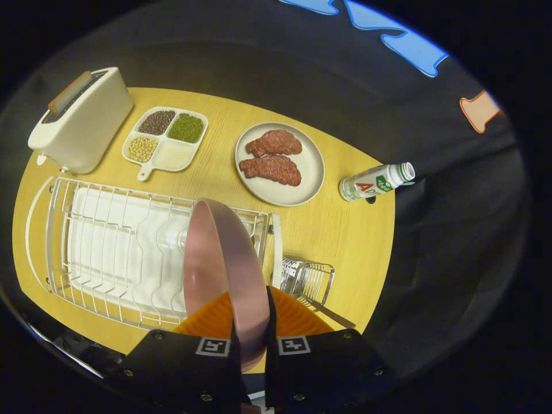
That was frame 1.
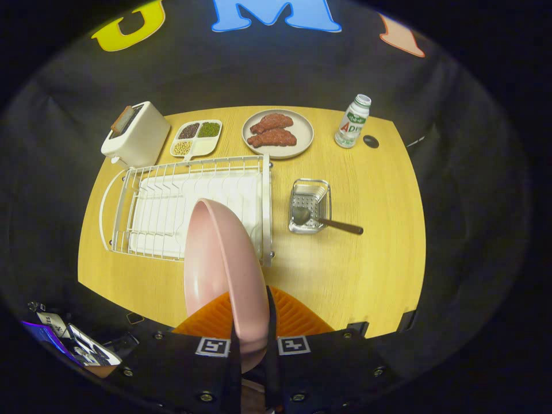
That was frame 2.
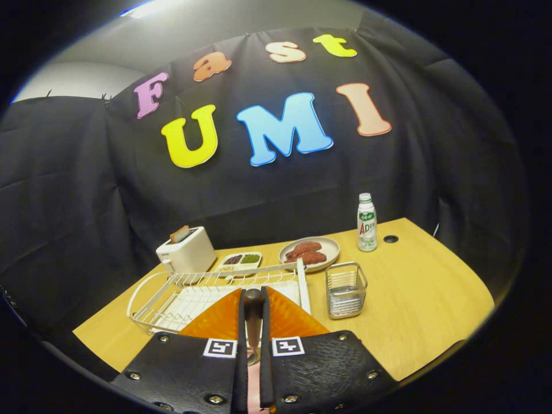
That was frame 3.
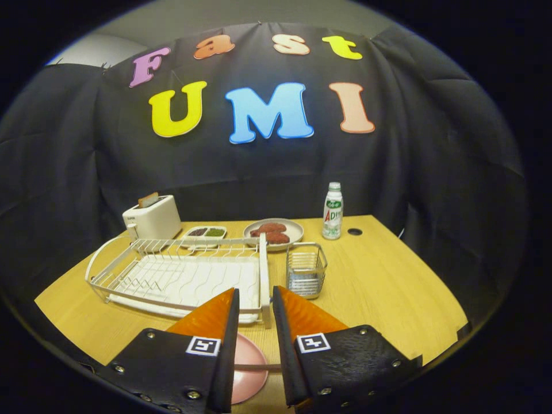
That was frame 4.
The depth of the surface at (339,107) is 63.8 centimeters.
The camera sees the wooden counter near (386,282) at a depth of 34.4 centimeters.
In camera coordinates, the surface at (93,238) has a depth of 65.1 centimeters.
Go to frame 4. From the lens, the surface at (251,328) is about 26.2 centimeters away.
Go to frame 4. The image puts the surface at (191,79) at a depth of 59.0 centimeters.
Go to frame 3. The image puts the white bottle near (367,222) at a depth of 49.5 centimeters.
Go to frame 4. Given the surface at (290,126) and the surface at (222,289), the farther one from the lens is the surface at (290,126).
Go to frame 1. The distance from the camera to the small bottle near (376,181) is 33.6 centimeters.
